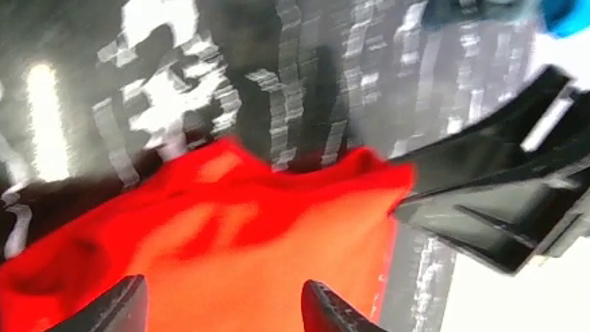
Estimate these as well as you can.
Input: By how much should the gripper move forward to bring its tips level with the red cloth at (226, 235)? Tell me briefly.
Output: Roughly 0.038m.
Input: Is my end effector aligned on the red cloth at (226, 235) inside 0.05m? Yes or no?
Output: yes
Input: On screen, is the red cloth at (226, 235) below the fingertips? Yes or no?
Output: No.
